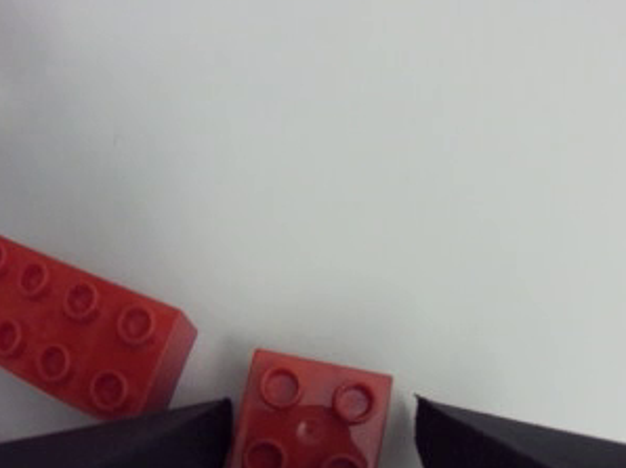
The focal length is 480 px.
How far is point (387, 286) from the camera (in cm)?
13.1
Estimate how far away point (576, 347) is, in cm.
12.8
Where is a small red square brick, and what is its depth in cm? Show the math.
Position in the image: (311, 427)
Opposite edges: (238, 417), (380, 445)
Apparent size = sqrt((380 - 238)^2 + (445 - 417)^2) = 145 px
Physical size: about 3.3 cm
Distance = focal length * physical size / apparent size = 480 * 3.3 / 145 = 10.9 cm
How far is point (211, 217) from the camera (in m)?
0.134
